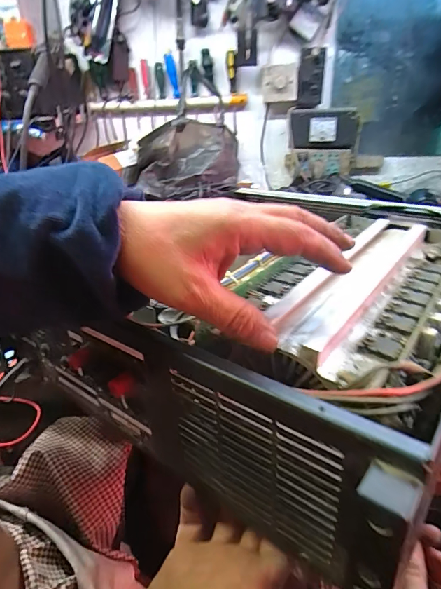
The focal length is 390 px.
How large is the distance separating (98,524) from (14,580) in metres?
0.173

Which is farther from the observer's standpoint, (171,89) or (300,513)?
(171,89)

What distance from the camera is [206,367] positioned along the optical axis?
252mm

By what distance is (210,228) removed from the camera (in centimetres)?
24.0

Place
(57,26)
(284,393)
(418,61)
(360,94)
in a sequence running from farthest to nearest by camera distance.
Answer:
(360,94), (418,61), (57,26), (284,393)

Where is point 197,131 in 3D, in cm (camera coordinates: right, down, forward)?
(-6.5, -45.0, 108.5)

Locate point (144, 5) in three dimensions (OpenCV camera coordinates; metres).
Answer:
(-0.197, -0.745, 1.015)

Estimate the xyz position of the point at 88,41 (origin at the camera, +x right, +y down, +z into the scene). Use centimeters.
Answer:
(-35.3, -67.4, 104.8)

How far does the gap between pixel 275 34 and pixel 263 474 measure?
110.7 centimetres

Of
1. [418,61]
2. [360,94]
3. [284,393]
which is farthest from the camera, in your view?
[360,94]

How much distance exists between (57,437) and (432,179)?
1145 millimetres

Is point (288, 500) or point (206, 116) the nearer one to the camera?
point (288, 500)

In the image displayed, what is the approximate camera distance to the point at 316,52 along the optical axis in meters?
0.987

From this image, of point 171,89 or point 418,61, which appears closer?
point 418,61

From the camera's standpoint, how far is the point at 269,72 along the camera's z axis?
104.1 cm

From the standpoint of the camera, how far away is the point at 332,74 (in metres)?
1.043

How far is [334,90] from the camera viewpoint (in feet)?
3.583

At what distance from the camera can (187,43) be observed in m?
1.074

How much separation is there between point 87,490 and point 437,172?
1158mm

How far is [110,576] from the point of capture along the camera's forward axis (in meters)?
0.411

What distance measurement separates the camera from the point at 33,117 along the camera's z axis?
925 millimetres

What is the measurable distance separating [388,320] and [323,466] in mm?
142

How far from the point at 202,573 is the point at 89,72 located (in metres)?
1.243
